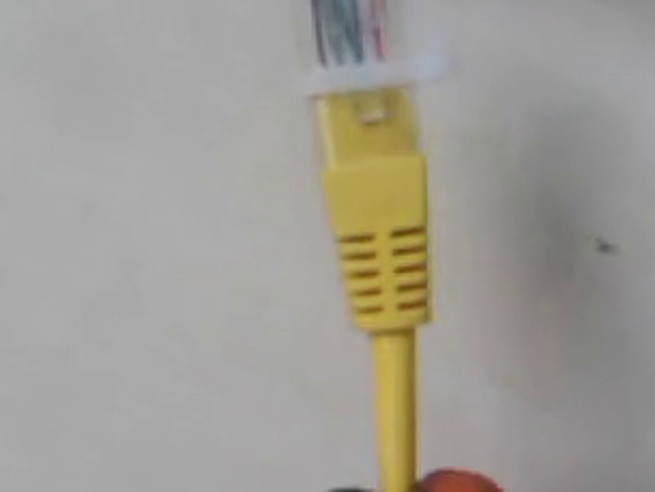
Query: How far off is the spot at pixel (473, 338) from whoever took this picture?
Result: Approx. 15.3 cm.
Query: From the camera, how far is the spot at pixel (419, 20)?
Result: Approx. 14.6 cm.
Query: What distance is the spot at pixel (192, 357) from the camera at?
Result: Approx. 15.8 cm.
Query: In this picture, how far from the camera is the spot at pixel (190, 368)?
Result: Approx. 15.8 cm.
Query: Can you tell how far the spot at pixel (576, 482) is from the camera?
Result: Approx. 15.5 cm.
